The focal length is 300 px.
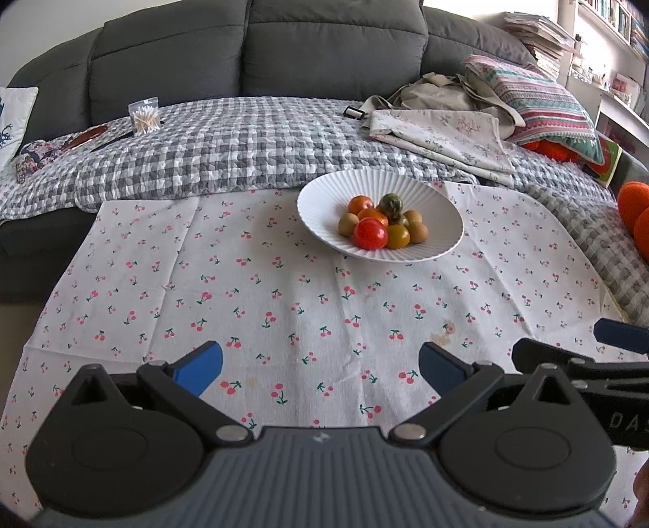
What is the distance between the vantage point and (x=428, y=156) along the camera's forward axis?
1.613 feet

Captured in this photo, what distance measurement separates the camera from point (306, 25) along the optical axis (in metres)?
0.703

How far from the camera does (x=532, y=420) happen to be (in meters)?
0.054

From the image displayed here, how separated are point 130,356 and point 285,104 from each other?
70.6 cm

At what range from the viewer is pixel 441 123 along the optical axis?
58.4 cm

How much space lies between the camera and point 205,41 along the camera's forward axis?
693 millimetres

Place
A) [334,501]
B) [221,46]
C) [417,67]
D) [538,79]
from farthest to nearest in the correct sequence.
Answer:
[417,67]
[221,46]
[538,79]
[334,501]

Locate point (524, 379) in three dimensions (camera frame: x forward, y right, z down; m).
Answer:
(0.079, 0.068, 0.035)

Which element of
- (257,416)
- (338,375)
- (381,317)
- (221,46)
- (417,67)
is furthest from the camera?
(417,67)

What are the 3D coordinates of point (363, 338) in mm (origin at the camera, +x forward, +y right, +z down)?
(273, 40, 61)

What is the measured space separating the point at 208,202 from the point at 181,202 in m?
0.046

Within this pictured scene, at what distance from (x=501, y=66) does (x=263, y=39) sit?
0.715 metres

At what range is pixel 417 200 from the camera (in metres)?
0.411

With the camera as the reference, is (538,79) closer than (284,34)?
Yes

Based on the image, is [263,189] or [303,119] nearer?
[263,189]

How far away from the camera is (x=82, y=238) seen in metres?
0.383

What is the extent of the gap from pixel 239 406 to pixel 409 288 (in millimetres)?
211

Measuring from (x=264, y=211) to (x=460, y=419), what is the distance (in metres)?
0.384

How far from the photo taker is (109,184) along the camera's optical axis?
41.1 centimetres

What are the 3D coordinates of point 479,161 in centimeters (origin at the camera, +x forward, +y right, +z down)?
(49.2, 30.5, -21.3)

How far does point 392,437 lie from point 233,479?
0.115 feet

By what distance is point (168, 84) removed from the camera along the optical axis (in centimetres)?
72.5

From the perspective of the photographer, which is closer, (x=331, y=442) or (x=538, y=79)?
(x=331, y=442)
